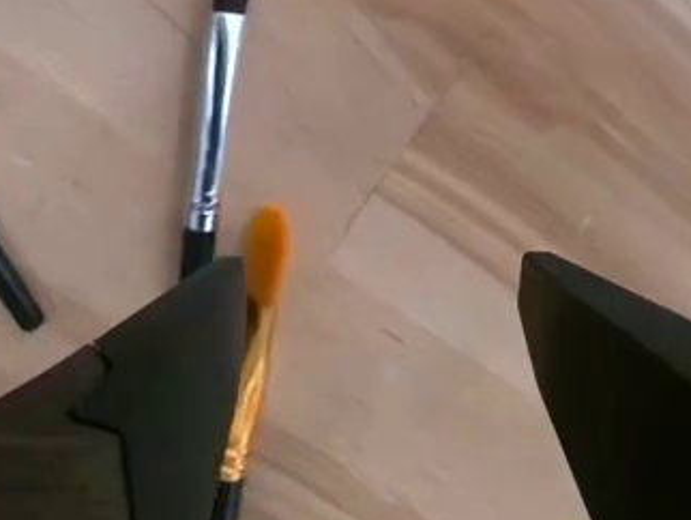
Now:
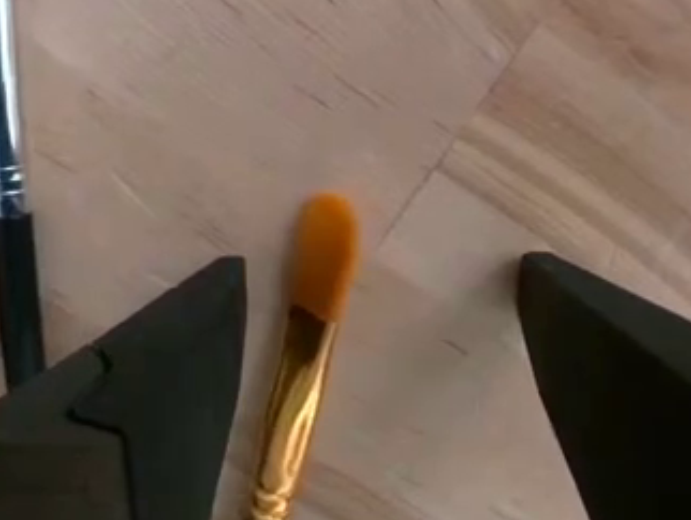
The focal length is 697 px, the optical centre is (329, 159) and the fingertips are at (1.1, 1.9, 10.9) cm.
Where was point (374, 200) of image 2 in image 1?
[322, 216]
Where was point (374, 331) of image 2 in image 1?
[322, 319]
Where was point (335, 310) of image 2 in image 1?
[272, 295]
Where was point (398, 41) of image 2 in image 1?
[345, 91]
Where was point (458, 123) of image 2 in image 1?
[391, 156]
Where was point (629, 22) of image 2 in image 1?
[528, 81]
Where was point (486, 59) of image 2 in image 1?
[415, 107]
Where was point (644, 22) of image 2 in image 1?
[540, 82]
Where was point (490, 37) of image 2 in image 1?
[418, 90]
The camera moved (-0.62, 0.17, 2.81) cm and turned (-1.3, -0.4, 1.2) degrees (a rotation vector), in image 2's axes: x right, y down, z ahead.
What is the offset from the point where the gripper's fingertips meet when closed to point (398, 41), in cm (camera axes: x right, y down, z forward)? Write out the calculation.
Same point in image 1: (345, 91)
Lens distortion: small
With the camera's turn undone = (345, 91) rotated by (1.3, 0.4, -1.2) degrees = (348, 75)
Shift in x = 348 - 398 = -50 px
Pixels from centre = 348 - 329 = 19 px
Depth = (focal length * move right - pixels from centre * move ahead) / shift = (697 * (-0.62) - 19 * 2.81) / (-50) = (-432.14 - 53.39) / (-50) = -485.53 / (-50) = 9.7 cm
Right of the camera = (x - centre x) * depth / focal length = (398 - 329) * 9.7 / 697 = 1.0 cm
Down from the camera = (y - centre y) * depth / focal length = (41 - 159) * 9.7 / 697 = -1.6 cm
Offset = (right, down, depth) - fingertips = (1.0, -1.6, 9.7) - (1.1, 1.9, 10.9) = (-0.1, -3.5, -1.2) cm
Is that point where the fingertips would close? no
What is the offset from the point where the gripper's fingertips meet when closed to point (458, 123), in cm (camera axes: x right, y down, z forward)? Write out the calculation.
Same point in image 1: (391, 156)
Lens distortion: small
With the camera's turn undone = (391, 156) rotated by (1.3, 0.4, -1.2) degrees = (396, 139)
Shift in x = 396 - 458 = -62 px
Pixels from centre = 396 - 329 = 67 px
Depth = (focal length * move right - pixels from centre * move ahead) / shift = (697 * (-0.62) - 67 * 2.81) / (-62) = (-432.14 - 188.27) / (-62) = -620.41 / (-62) = 10.0 cm
Right of the camera = (x - centre x) * depth / focal length = (458 - 329) * 10.0 / 697 = 1.9 cm
Down from the camera = (y - centre y) * depth / focal length = (123 - 159) * 10.0 / 697 = -0.5 cm
Offset = (right, down, depth) - fingertips = (1.9, -0.5, 10.0) - (1.1, 1.9, 10.9) = (0.8, -2.4, -0.9) cm
Is that point where the fingertips would close? no
